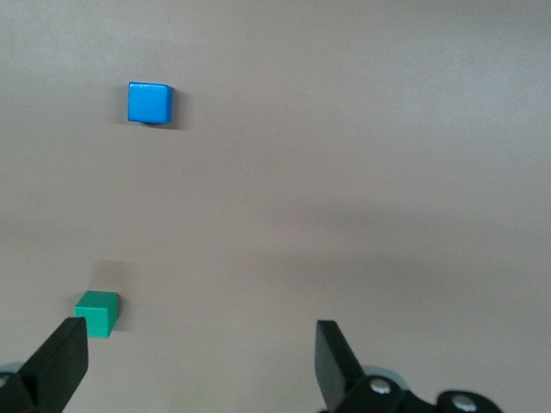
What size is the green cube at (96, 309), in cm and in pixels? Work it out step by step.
Physical size ~ 6.6 cm
Endpoints: (96, 291), (96, 336)
Size in pixels = 336 - 291 = 45 px
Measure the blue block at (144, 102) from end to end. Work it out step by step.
Physical size ~ 5.5 cm
Endpoints: (128, 102), (171, 102)
Size in pixels = 171 - 128 = 43 px
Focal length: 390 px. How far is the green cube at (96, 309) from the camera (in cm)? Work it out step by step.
Depth = focal length * physical size / size in pixels = 390 * 6.6 / 45 = 57.2 cm
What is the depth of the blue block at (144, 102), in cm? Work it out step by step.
Depth = focal length * physical size / size in pixels = 390 * 5.5 / 43 = 49.9 cm
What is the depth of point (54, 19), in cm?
52.1
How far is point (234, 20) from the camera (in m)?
0.523
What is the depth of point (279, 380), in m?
0.642
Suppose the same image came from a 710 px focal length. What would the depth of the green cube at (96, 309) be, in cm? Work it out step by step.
Depth = focal length * physical size / size in pixels = 710 * 6.6 / 45 = 104.1 cm
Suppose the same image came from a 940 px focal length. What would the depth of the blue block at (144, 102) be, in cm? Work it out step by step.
Depth = focal length * physical size / size in pixels = 940 * 5.5 / 43 = 120.2 cm
